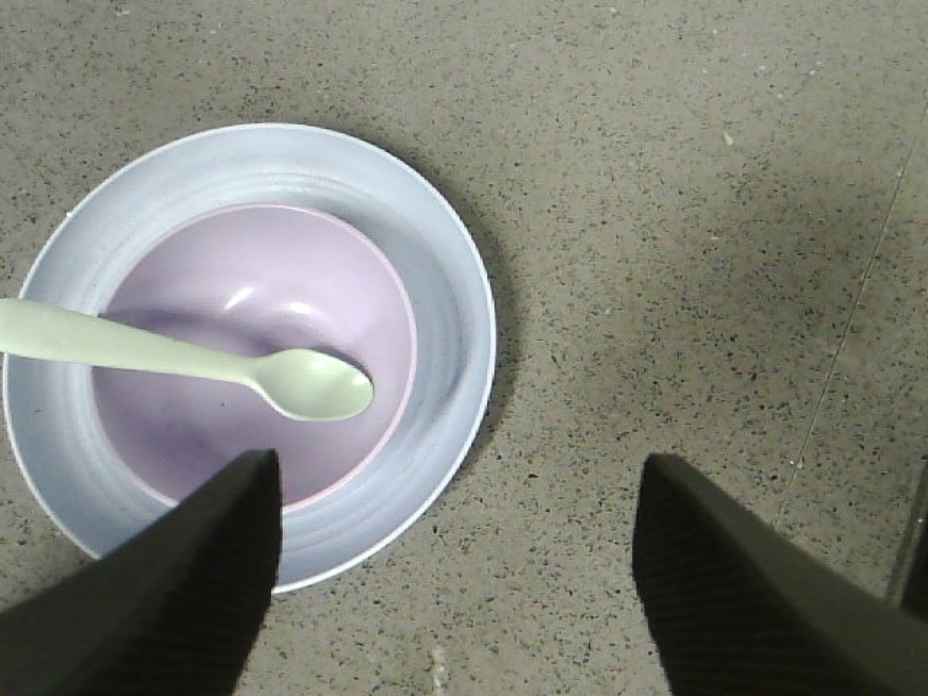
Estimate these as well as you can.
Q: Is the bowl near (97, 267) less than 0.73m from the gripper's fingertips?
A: Yes
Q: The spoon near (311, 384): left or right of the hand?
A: Left
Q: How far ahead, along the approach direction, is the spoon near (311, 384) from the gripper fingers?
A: Approx. 20.1cm
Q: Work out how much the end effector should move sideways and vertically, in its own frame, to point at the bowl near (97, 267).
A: Left: 17.9cm / down: 3.2cm
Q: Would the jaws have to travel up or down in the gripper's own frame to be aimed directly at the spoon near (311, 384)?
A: Down
